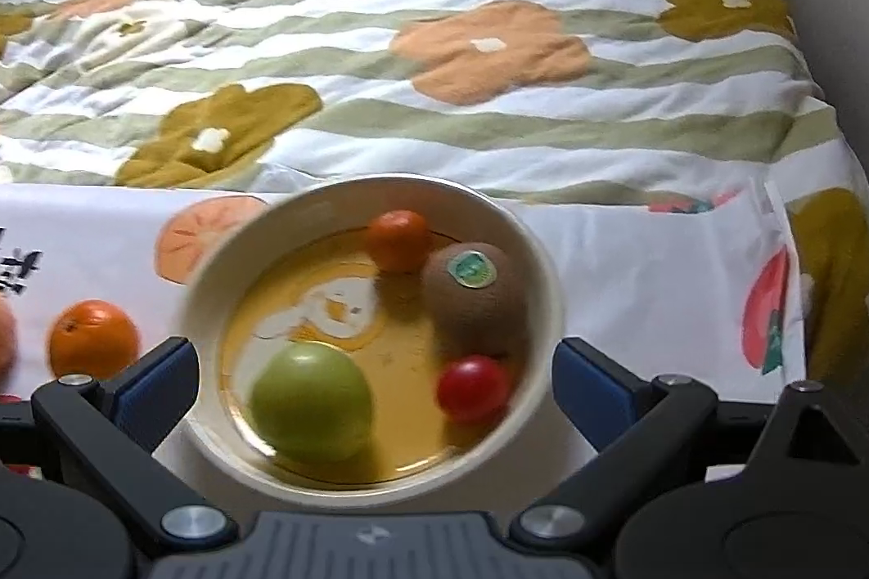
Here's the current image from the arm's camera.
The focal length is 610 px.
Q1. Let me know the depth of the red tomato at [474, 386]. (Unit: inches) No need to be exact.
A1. 10 inches

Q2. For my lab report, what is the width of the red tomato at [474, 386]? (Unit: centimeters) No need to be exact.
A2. 3 centimeters

